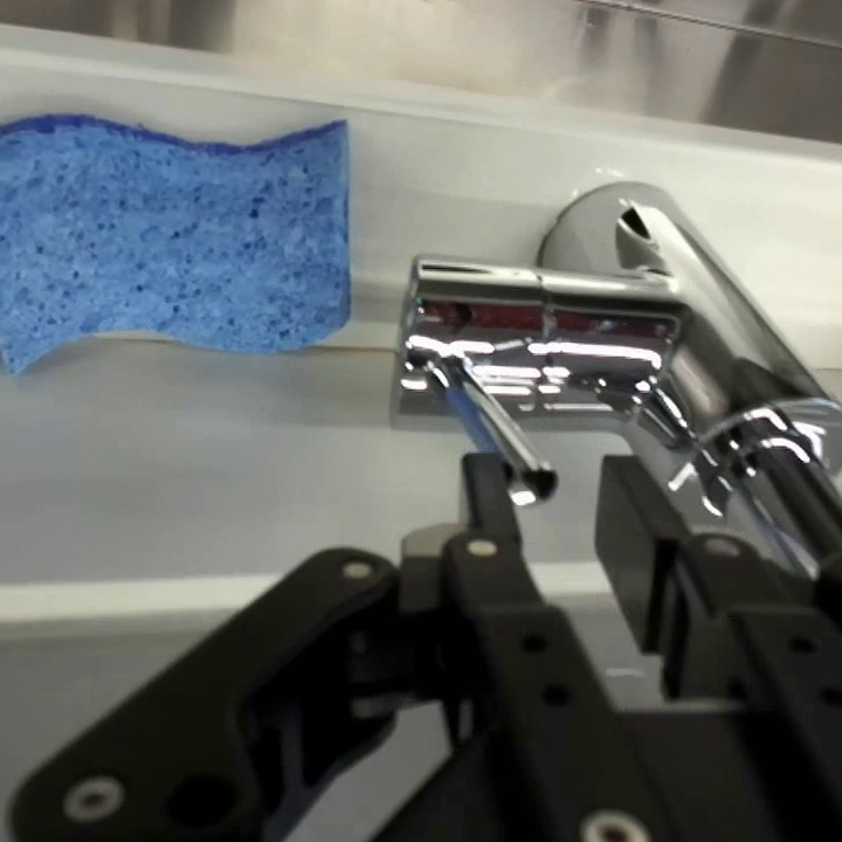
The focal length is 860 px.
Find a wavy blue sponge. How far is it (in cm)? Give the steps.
Position in the image: (157, 235)
Endpoints: (138, 126), (154, 335)
Apparent size = √((154 - 138)² + (335 - 126)²) = 210 px
Real size ≈ 6.1 cm
Distance from the camera = focal length × real size / apparent size = 860 × 6.1 / 210 = 25.0 cm
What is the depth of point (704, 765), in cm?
8.8
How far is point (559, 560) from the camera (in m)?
0.26
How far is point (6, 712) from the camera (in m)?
0.20
